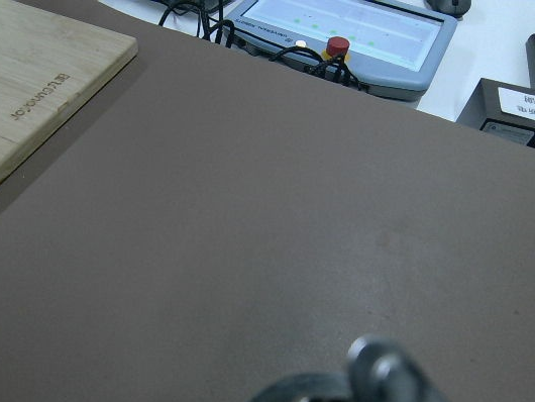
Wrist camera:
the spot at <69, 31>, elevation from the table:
1.6 centimetres.
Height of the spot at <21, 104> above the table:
1.7 centimetres.
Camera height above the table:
26.0 centimetres.
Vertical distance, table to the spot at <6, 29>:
1.6 centimetres.
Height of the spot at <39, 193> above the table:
0.0 centimetres.
